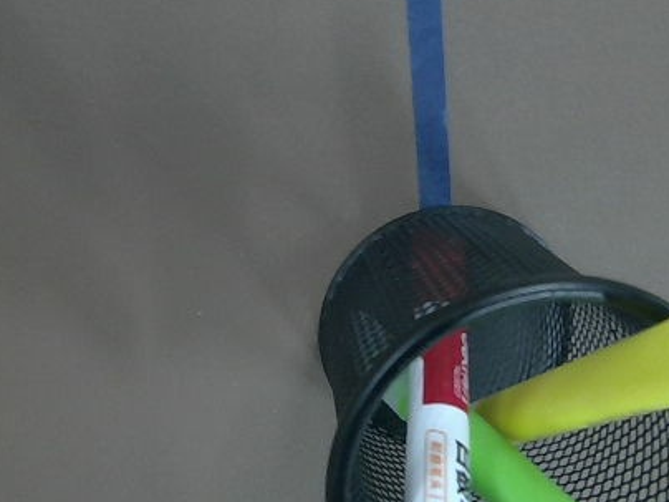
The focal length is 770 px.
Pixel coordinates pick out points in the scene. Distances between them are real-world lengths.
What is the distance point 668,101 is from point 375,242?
99 mm

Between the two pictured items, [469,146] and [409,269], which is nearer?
[409,269]

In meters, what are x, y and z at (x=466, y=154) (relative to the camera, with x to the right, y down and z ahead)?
(0.040, -0.029, 0.233)

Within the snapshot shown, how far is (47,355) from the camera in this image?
0.24m

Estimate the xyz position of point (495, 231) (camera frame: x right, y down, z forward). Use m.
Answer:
(0.045, -0.005, 0.213)

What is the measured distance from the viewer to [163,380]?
0.24 meters

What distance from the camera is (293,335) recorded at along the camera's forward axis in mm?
243

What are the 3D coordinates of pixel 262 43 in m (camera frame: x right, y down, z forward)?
(-0.020, -0.058, 0.222)

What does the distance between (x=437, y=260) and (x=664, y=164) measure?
9.7 cm

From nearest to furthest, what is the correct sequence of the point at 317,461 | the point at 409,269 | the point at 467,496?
the point at 467,496 → the point at 409,269 → the point at 317,461

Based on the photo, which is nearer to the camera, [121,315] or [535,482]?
[535,482]

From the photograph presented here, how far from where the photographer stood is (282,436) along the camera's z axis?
251mm

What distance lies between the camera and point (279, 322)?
24.2 centimetres

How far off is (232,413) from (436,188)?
0.319 ft

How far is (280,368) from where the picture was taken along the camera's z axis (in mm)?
246

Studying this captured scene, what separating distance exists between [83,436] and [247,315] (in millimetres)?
67

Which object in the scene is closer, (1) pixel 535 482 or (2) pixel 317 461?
(1) pixel 535 482

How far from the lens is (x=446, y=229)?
213mm

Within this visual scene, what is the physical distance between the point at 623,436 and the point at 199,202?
0.449ft

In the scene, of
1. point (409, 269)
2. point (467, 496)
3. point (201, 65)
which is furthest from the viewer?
point (201, 65)

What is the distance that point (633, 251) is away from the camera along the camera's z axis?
244 millimetres

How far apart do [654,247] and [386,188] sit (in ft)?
0.29

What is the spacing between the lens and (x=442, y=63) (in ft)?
0.74
